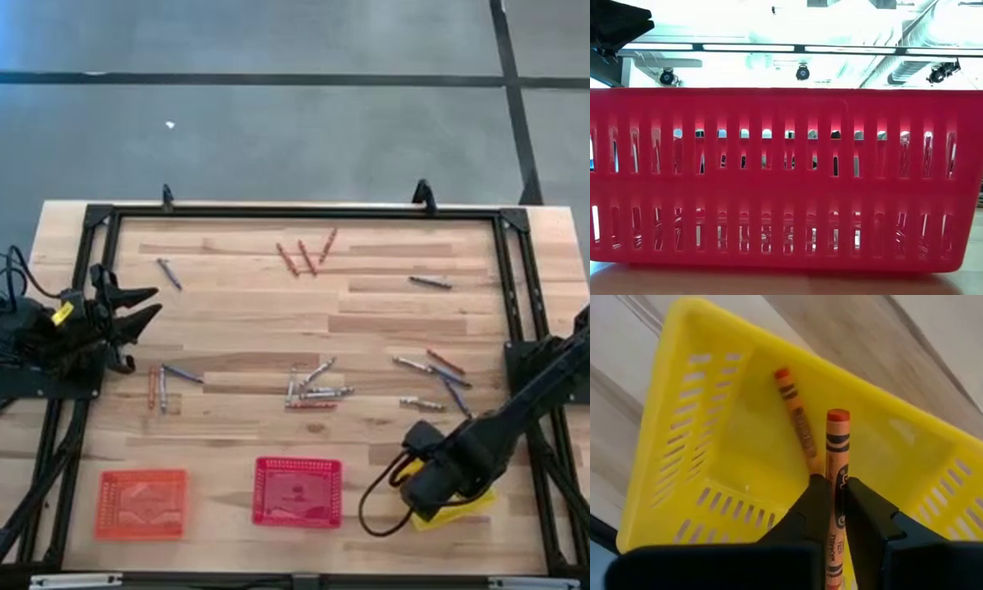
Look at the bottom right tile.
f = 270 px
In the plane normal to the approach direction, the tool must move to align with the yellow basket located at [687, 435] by 7 cm left and 2 cm up.
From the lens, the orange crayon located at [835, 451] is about 10 cm away.
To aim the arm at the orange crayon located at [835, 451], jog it 0 cm left and 2 cm up.
